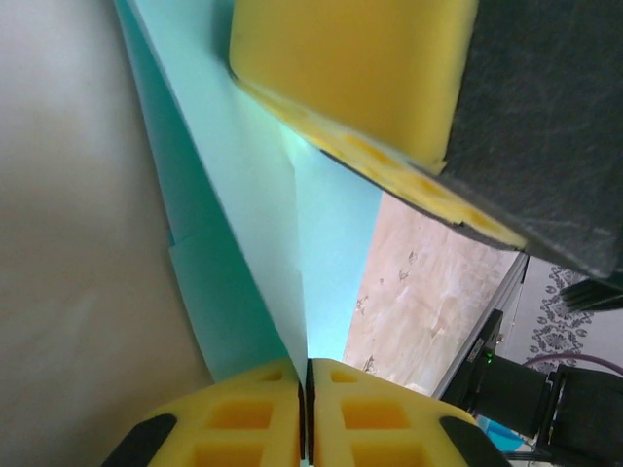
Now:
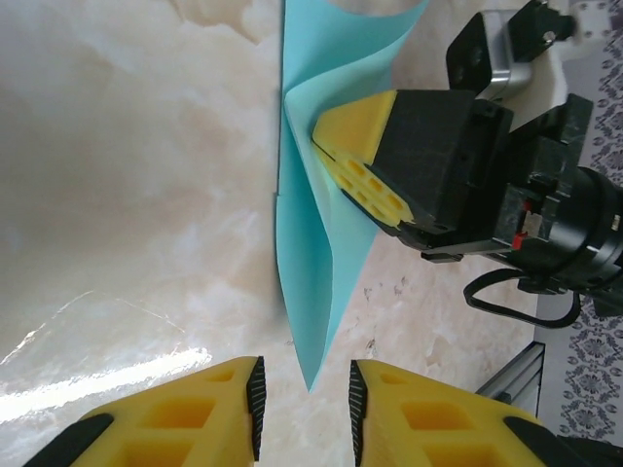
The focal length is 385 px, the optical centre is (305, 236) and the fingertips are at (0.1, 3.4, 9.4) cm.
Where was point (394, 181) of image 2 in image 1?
[500, 207]
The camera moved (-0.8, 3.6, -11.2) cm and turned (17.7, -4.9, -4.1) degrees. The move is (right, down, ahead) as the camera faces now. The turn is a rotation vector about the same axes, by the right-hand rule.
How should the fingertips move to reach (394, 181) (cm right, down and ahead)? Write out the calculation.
In image 1: (500, 207)
Lens distortion: small
With the camera's turn undone = (500, 207) rotated by (-17.7, 4.9, 4.1) degrees = (548, 346)
Parallax in y = 346 - 181 = 165 px
Pixels from centre = 346 - 236 = 110 px
Depth = (focal length · move down - pixels from centre · move ahead) / parallax = (385 · 3.6 - 110 · (-11.2)) / 165 = (1386 - (-1232)) / 165 = 2618 / 165 = 15.9 cm
Right of the camera = (x - centre x) · depth / focal length = (394 - 305) · 15.9 / 385 = 3.7 cm
Down from the camera = (y - centre y) · depth / focal length = (181 - 236) · 15.9 / 385 = -2.3 cm
From the fingertips = (right, down, depth) - fingertips = (3.7, -2.3, 15.9) - (0.1, 3.4, 9.4) = (3.6, -5.7, 6.5) cm
Is that point where the fingertips would close? no
